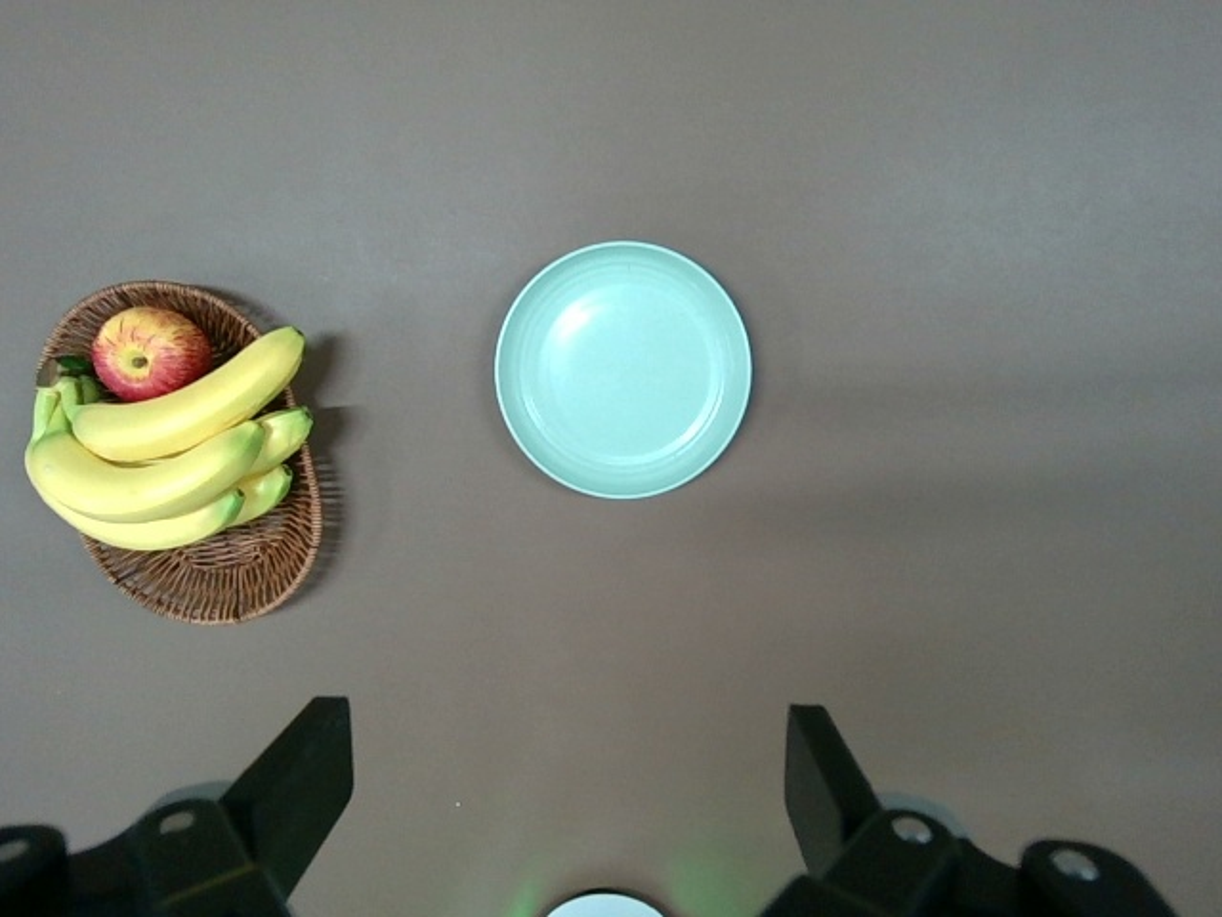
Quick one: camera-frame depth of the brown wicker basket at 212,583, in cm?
62.6
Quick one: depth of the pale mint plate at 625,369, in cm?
59.1
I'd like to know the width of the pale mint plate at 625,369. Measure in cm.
20.0
